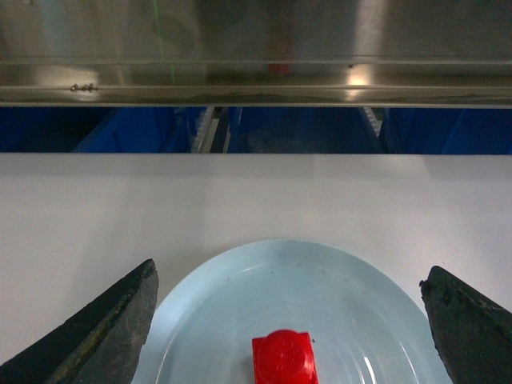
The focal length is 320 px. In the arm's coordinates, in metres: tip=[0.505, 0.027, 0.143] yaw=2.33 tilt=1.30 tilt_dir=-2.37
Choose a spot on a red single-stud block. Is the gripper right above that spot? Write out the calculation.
Red single-stud block: pixel (286, 362)
Going straight down, the gripper lands at: (285, 346)
Gap right in the image ≈ -0.001 m
Gap up in the image ≈ -0.006 m
Image right, in the arm's axes = (cos(yaw), sin(yaw)) = (cos(2.33), sin(2.33)) = (-0.688, 0.725)
Image up, in the arm's axes = (-sin(yaw), cos(yaw)) = (-0.725, -0.688)
Move = gap right * image right + gap up * image up = -0.001 * (-0.688, 0.725) + (-0.006) * (-0.725, -0.688) = (0.005, 0.003) m
Target = tip + move = (0.505, 0.027) + (0.005, 0.003) = (0.510, 0.030) m
Length of the move = sqrt(0.005^2 + 0.003^2) = 0.006 m
Lined up (within 0.02 m)? 0.006 < 0.02, so yes
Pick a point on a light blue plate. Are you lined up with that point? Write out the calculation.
Light blue plate: pixel (264, 289)
Going straight down, the gripper lands at: (285, 346)
Gap right in the image ≈ -0.012 m
Gap up in the image ≈ 0.057 m
Image right, in the arm's axes = (cos(yaw), sin(yaw)) = (cos(2.33), sin(2.33)) = (-0.688, 0.725)
Image up, in the arm's axes = (-sin(yaw), cos(yaw)) = (-0.725, -0.688)
Move = gap right * image right + gap up * image up = -0.012 * (-0.688, 0.725) + 0.057 * (-0.725, -0.688) = (-0.033, -0.048) m
Target = tip + move = (0.505, 0.027) + (-0.033, -0.048) = (0.472, -0.021) m
Length of the move = sqrt((-0.033)^2 + (-0.048)^2) = 0.058 m
Lined up (within 0.02 m)? 0.058 >= 0.02, so no
